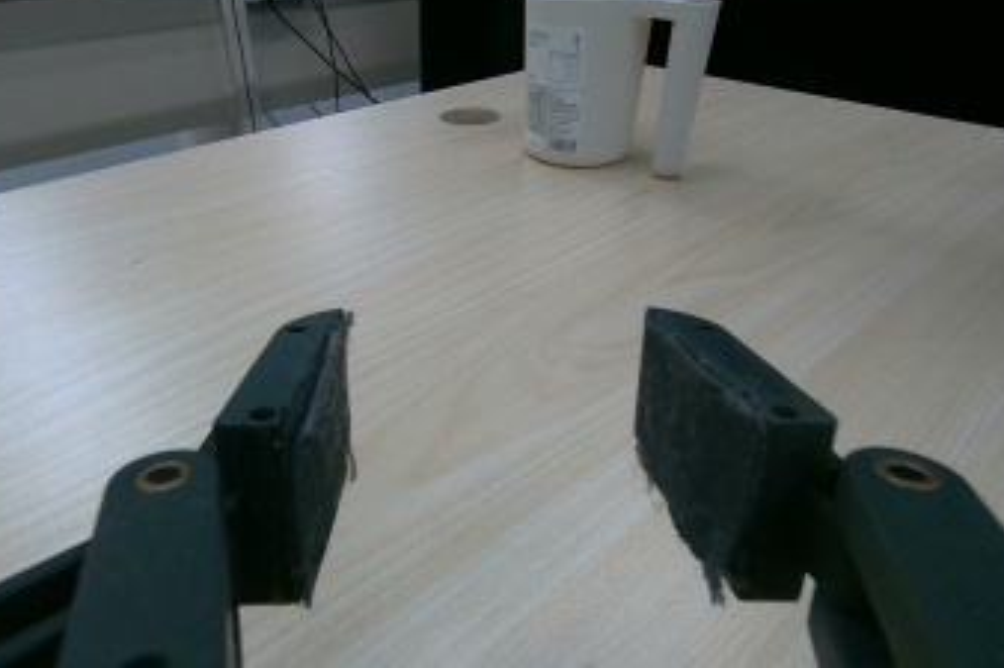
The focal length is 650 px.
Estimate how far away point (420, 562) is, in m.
0.169
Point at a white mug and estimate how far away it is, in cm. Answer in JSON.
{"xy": [586, 22], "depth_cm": 35.4}
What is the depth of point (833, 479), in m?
0.070
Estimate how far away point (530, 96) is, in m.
0.398
